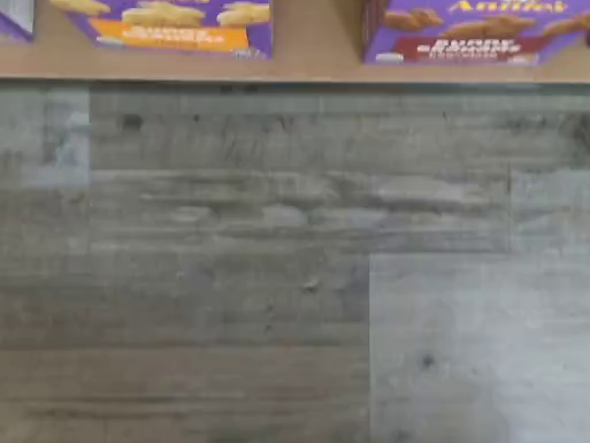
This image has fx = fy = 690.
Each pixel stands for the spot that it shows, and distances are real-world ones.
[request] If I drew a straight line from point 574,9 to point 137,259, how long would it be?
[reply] 15.5 in.
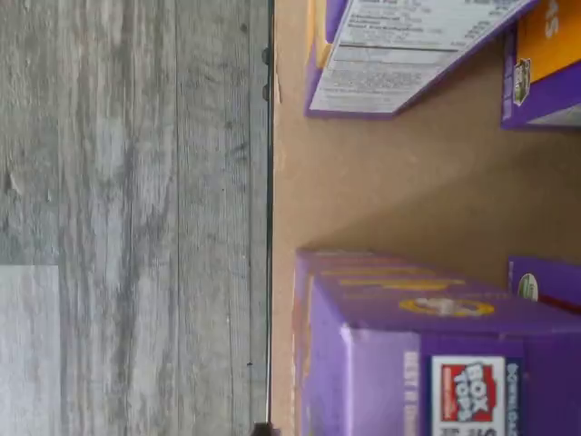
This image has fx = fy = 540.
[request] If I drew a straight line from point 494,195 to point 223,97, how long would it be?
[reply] 7.0 in.
